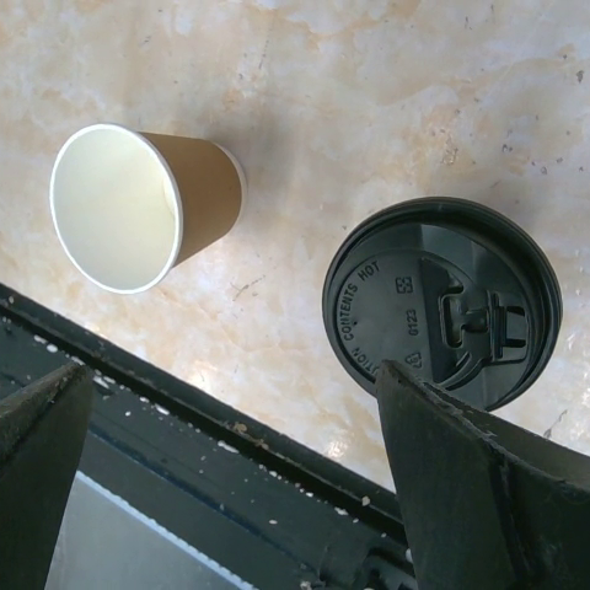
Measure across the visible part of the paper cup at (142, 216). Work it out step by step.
True span: about 8.4 cm
Edge pixels: (129, 293), (157, 134)
Span in the image = sqrt((157 - 129)^2 + (293 - 134)^2) = 161 px
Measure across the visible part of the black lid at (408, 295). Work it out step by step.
True span: about 8.7 cm
Edge pixels: (324, 284), (559, 315)
Span in the image = sqrt((559 - 324)^2 + (315 - 284)^2) = 237 px
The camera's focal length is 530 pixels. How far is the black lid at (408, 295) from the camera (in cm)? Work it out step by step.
Depth = focal length * true span / span in the image = 530 * 8.7 / 237 = 19.5 cm
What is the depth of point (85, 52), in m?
0.366
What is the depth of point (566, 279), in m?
0.262
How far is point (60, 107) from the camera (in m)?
0.392
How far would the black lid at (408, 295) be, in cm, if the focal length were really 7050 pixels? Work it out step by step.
Depth = focal length * true span / span in the image = 7050 * 8.7 / 237 = 258.8 cm
